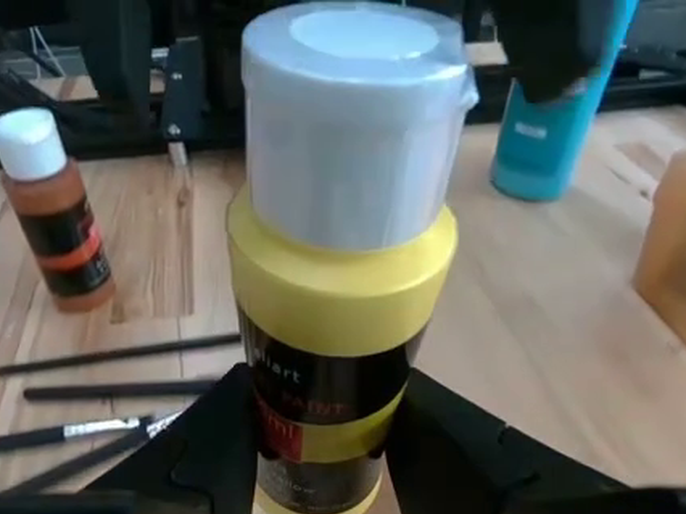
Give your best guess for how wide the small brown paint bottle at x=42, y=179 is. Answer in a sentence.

Side to side, the width of the small brown paint bottle at x=42, y=179 is about 3.1 cm.

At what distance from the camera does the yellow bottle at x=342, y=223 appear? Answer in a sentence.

The yellow bottle at x=342, y=223 appears at a camera distance of 6.2 cm.

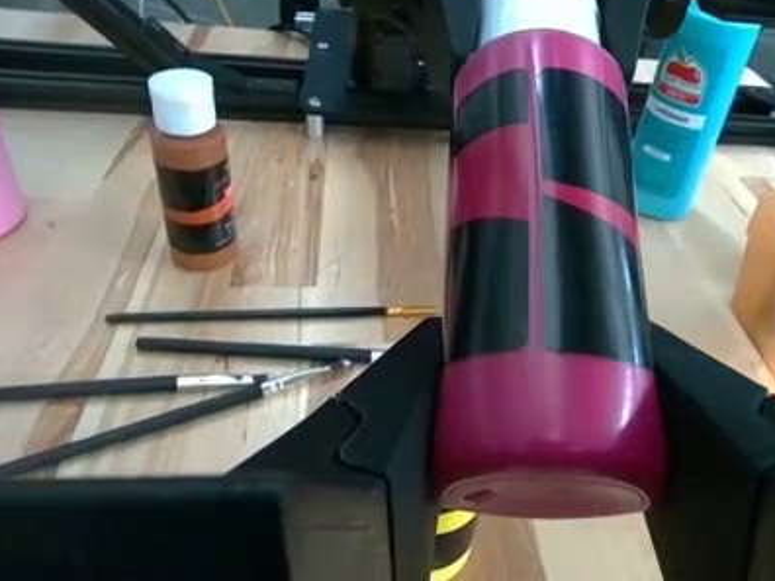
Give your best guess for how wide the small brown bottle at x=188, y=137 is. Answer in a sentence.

Side to side, the width of the small brown bottle at x=188, y=137 is about 3.2 cm.

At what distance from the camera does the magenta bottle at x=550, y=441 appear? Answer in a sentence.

The magenta bottle at x=550, y=441 appears at a camera distance of 7.3 cm.

